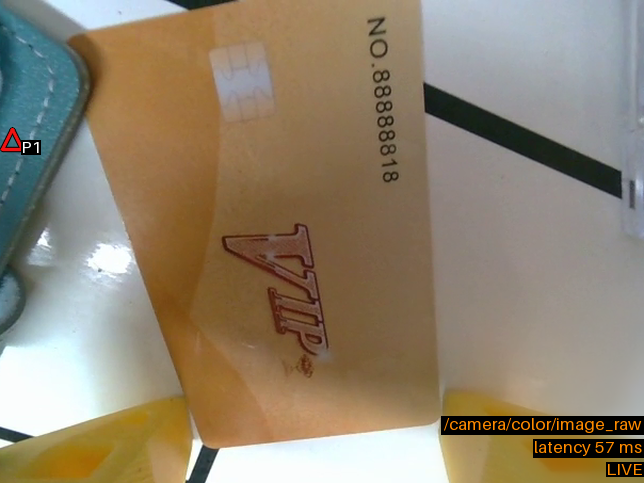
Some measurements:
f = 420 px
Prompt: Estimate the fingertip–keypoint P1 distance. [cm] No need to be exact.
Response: 8 cm.

